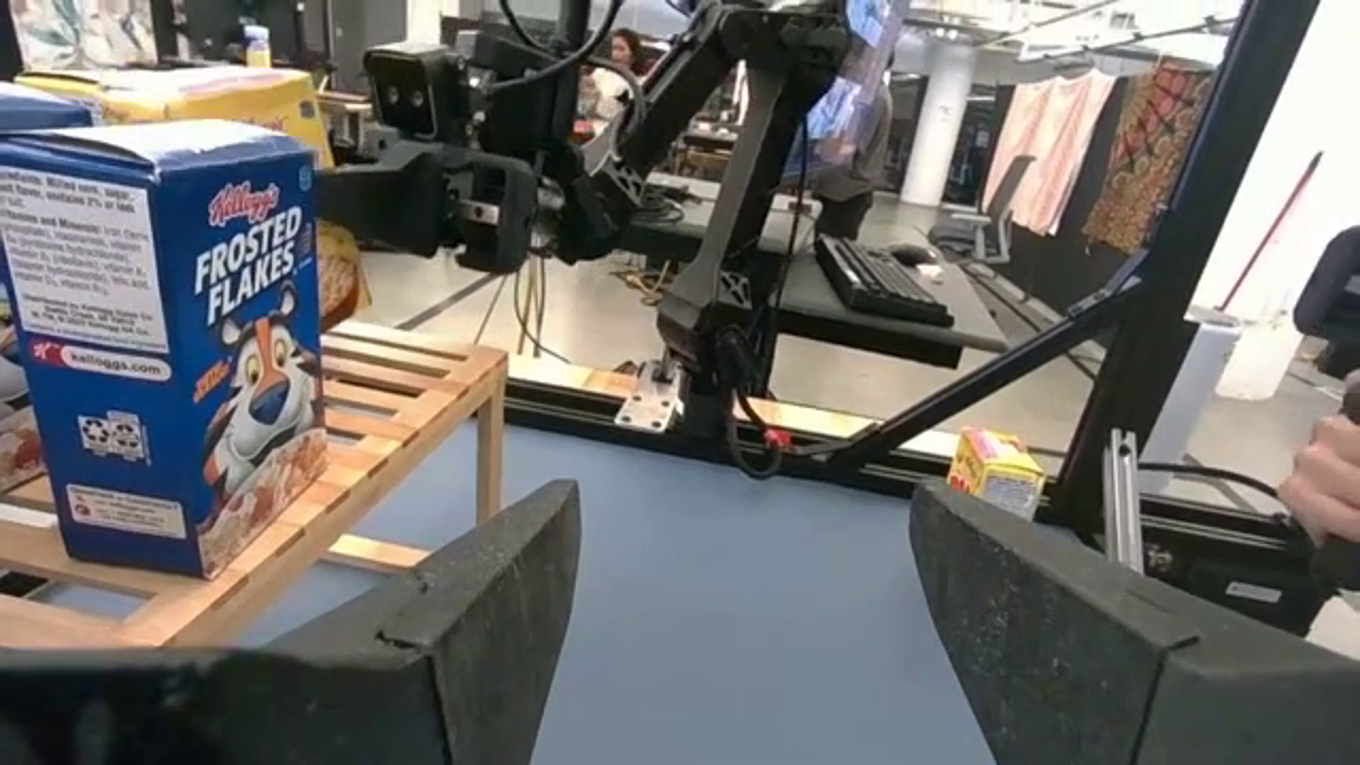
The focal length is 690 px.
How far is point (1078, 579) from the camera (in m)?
0.071
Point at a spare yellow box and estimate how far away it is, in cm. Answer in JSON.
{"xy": [997, 466], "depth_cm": 47.0}
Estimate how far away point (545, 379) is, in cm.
75.6
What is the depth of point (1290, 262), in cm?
326.7
